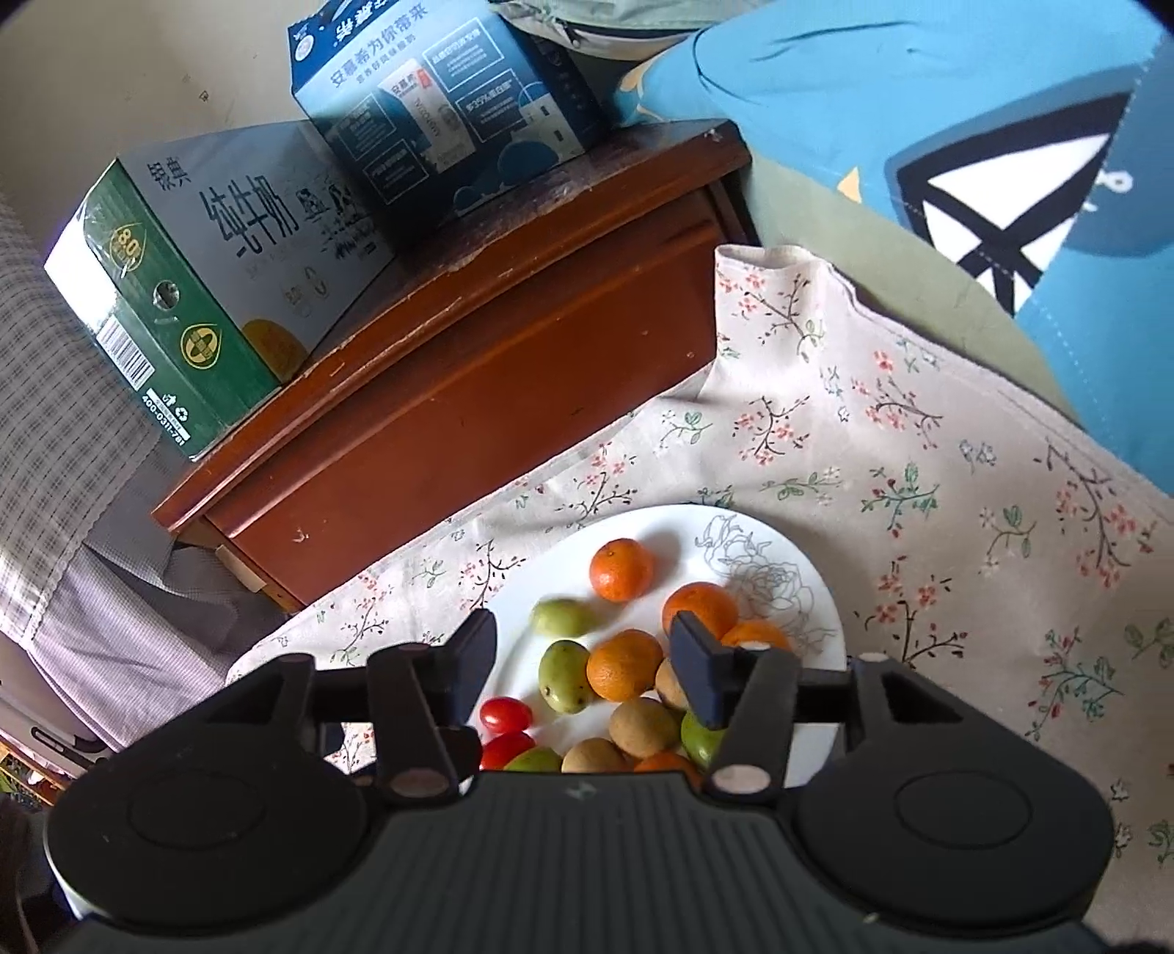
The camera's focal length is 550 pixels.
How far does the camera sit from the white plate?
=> In this image, the depth of the white plate is roughly 10.5 inches.
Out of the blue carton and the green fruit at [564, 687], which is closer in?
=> Between the blue carton and the green fruit at [564, 687], the one closer to the camera is the green fruit.
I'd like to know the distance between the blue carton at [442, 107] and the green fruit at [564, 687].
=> The Euclidean distance from the blue carton at [442, 107] to the green fruit at [564, 687] measures 19.3 inches.
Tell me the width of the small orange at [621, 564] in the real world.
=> The small orange at [621, 564] is roughly 1.3 inches across.
